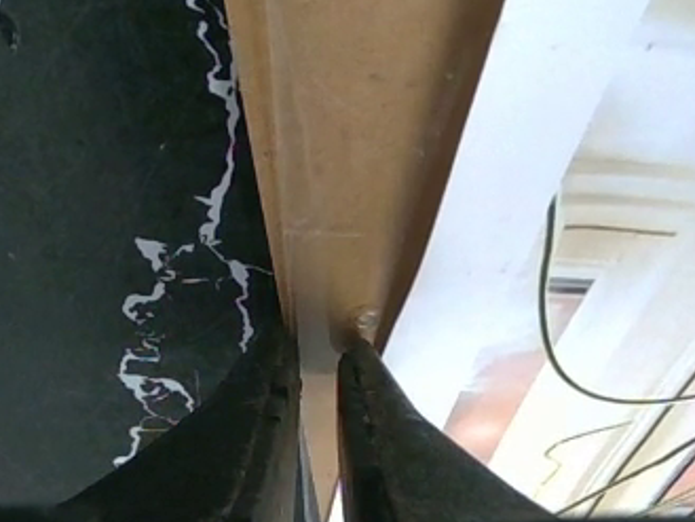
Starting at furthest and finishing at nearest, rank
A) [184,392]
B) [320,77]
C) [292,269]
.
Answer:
[184,392]
[292,269]
[320,77]

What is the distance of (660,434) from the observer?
179mm

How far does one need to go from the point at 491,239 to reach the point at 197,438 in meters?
0.06

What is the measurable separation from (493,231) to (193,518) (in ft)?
0.24

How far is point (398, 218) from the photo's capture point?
133 millimetres

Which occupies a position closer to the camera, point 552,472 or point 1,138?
point 1,138

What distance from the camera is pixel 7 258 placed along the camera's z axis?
0.13m

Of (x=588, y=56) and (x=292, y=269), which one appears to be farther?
(x=292, y=269)

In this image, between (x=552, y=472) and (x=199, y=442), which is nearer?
(x=199, y=442)

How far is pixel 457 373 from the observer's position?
0.16 meters

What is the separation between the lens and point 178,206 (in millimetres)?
130

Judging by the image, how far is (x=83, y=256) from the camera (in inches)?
5.27

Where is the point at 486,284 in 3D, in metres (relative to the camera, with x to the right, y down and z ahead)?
(0.022, 0.004, 0.144)

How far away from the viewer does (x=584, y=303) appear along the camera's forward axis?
14.9 centimetres

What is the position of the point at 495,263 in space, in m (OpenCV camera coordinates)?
(0.023, 0.000, 0.141)

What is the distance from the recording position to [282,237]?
134 millimetres

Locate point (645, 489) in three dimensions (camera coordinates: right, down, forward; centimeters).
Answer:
(6.2, 4.8, 19.3)

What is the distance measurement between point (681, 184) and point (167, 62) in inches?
2.96

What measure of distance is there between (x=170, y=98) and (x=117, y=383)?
2.29 inches

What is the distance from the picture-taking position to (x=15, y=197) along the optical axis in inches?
4.92

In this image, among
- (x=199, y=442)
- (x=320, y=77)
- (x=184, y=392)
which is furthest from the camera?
(x=184, y=392)

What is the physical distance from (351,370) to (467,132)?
0.04m

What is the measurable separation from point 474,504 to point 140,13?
0.225ft
